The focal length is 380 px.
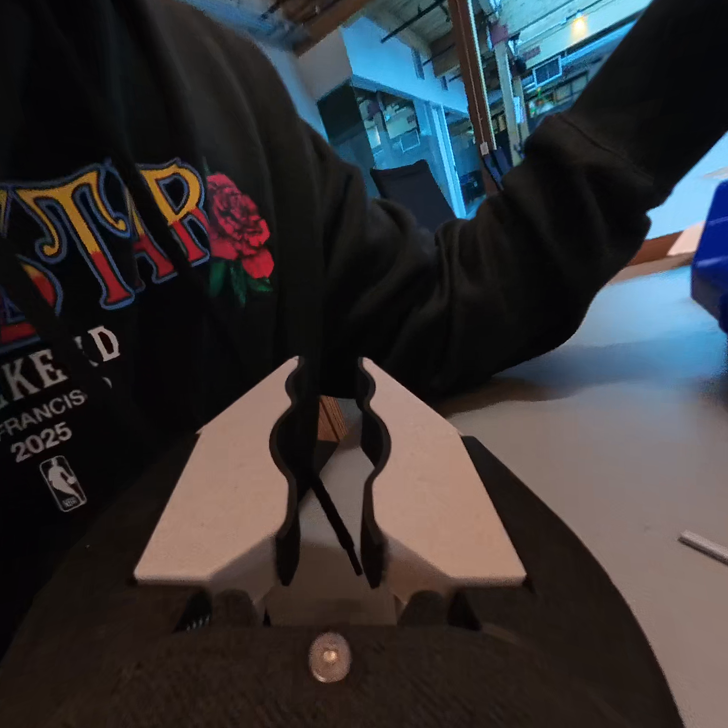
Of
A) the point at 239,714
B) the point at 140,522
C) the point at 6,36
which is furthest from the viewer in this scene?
the point at 6,36

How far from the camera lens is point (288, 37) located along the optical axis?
4.539 metres

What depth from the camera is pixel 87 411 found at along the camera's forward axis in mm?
161

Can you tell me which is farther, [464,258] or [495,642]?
[464,258]

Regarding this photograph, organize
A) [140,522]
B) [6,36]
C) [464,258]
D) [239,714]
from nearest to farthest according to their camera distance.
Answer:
[239,714]
[140,522]
[6,36]
[464,258]

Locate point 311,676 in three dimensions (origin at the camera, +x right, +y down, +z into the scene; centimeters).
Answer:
(-0.7, 4.0, 4.4)

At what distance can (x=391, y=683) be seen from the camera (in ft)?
0.146

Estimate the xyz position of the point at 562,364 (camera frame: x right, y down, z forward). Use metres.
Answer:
(0.166, 0.003, 0.339)

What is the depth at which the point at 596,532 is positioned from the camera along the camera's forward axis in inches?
7.20

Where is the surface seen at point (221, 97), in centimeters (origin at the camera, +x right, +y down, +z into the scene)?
(-8.9, -16.1, 23.7)

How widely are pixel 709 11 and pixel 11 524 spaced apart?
0.388m

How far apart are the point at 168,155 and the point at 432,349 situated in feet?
0.728

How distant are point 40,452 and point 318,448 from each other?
22.4cm

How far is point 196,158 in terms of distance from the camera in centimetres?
21.3

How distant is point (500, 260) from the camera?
0.288 metres

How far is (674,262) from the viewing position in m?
0.470

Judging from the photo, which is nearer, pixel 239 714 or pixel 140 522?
pixel 239 714

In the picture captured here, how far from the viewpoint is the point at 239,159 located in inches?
9.33

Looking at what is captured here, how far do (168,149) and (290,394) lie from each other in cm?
17.9

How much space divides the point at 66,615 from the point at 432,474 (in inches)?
2.73

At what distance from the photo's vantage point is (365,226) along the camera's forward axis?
302mm

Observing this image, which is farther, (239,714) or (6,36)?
(6,36)
